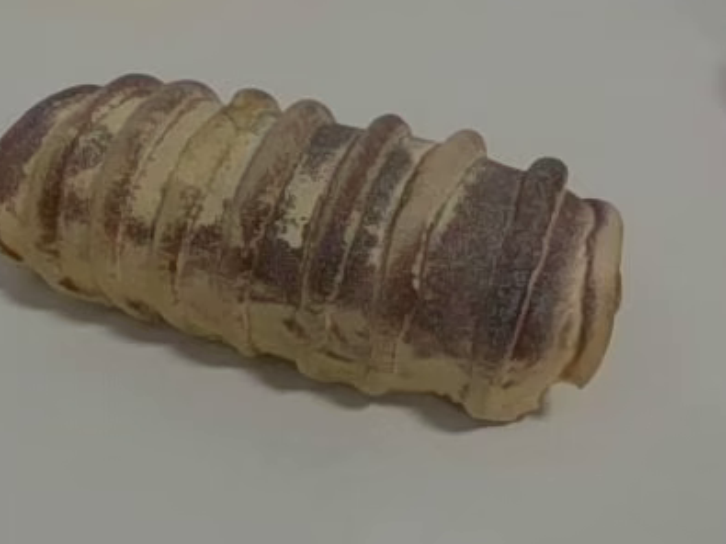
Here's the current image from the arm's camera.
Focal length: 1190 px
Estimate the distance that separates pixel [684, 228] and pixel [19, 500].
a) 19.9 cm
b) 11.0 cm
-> a
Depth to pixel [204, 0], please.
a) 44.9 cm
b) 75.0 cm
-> a
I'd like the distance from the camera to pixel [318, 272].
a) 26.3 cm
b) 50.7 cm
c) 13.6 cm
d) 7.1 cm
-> a
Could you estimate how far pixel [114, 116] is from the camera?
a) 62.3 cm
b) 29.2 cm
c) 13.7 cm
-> b
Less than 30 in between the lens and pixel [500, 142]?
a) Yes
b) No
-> a
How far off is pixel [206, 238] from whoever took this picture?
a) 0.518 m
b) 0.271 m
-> b
